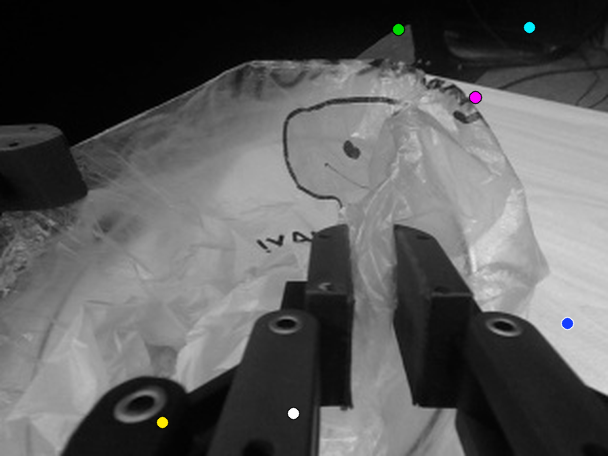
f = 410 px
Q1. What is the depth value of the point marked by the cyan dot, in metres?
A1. 1.392 m

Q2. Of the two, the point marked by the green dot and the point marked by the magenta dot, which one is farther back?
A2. The point marked by the green dot

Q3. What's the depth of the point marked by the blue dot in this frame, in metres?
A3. 0.246 m

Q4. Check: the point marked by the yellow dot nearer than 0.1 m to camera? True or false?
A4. True

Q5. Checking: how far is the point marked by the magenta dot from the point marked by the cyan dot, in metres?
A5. 1.291 m

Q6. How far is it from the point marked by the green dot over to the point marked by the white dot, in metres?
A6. 1.678 m

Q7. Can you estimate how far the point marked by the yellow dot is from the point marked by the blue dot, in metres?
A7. 0.269 m

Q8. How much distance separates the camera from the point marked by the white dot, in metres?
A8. 0.050 m

